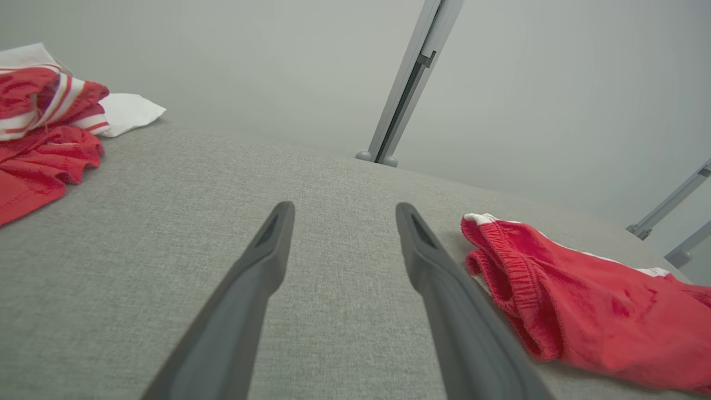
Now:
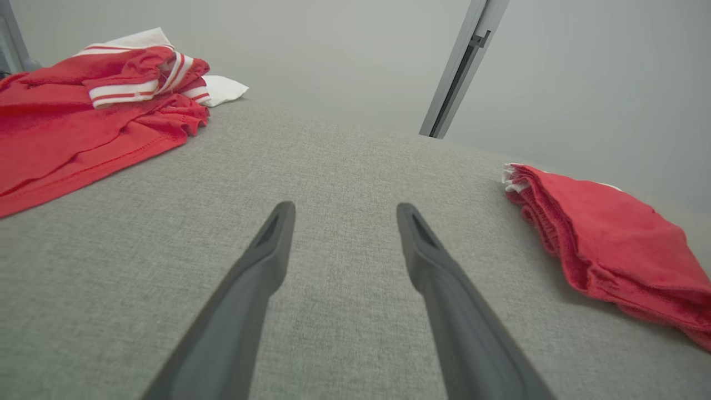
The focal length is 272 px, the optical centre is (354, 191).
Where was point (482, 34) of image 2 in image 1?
[428, 54]
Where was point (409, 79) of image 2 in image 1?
[356, 96]
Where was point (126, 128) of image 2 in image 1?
out of view
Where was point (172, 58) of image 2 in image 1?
[55, 82]
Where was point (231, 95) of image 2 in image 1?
[142, 120]
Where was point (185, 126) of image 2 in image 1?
[62, 175]
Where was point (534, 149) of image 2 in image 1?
[477, 166]
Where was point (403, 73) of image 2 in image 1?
[350, 90]
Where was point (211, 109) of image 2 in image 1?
[110, 141]
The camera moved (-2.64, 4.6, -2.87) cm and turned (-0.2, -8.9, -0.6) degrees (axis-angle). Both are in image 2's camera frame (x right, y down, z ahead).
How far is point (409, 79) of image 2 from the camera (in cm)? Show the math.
Match in image 1: (356, 96)
Lens distortion: small
Without the rotation = (356, 96) rotated by (0.2, 8.9, 0.6) degrees = (400, 94)
Disparity in y = 94 - 79 = 15 px
Pixels from centre = 94 - 191 = -97 px
Depth = (focal length * move down - pixels from centre * move ahead) / disparity = (272 * 4.6 - (-97) * (-2.87)) / 15 = (1251.2 - 278.39) / 15 = 972.81 / 15 = 64.9 cm
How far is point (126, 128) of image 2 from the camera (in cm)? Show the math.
Match in image 1: out of view, so can't triangulate
Depth ≈ 24.8 cm
